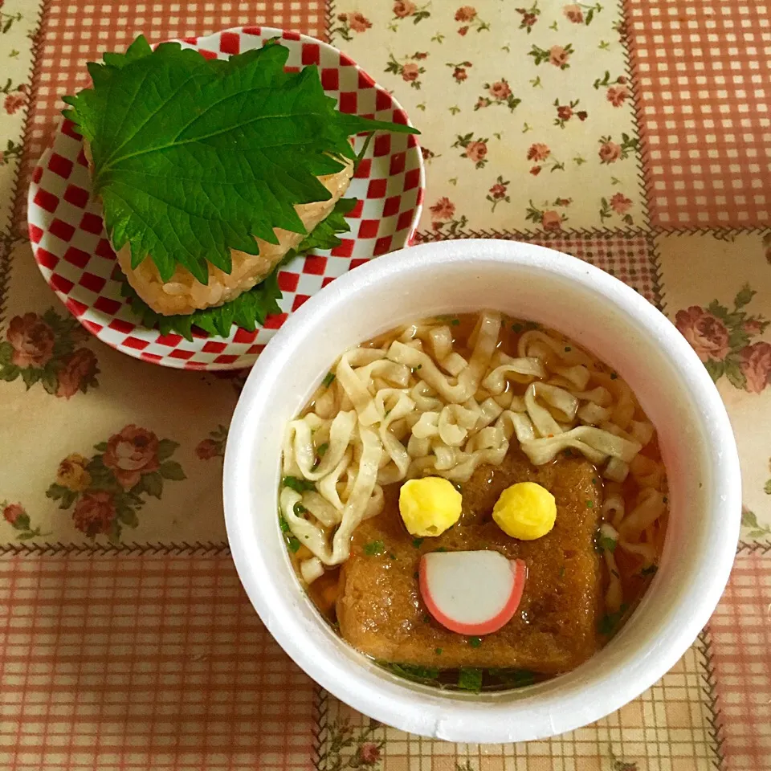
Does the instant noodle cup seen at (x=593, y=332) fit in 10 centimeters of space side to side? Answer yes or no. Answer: no
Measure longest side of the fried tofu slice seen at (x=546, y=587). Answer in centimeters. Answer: approximately 7.3 centimeters
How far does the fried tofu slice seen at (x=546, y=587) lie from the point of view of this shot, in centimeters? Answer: approximately 30.9 centimeters
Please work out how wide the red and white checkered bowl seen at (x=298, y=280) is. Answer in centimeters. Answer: approximately 13.3 centimeters
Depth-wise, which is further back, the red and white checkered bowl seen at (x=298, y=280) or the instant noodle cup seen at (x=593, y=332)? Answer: the red and white checkered bowl
